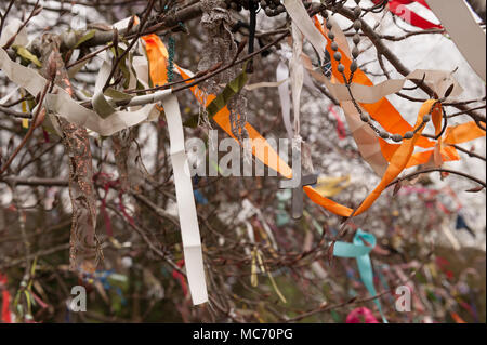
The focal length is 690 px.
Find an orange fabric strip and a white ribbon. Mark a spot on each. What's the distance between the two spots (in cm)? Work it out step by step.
Orange fabric strip: at (374, 108), depth ≈ 92.2 cm
White ribbon: at (186, 203), depth ≈ 86.9 cm
Difference in the image plane ≈ 27.7 cm
Depth difference = 92.2 − 86.9 = 5.3 cm
Total distance = √(difference in the image plane² + depth difference²) = √(27.7² + 5.3²) = 28.2 cm
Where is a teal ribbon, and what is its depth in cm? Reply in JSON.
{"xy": [362, 260], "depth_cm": 137.0}
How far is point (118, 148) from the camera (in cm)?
104.4
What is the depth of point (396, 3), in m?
1.029
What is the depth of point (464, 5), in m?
0.737
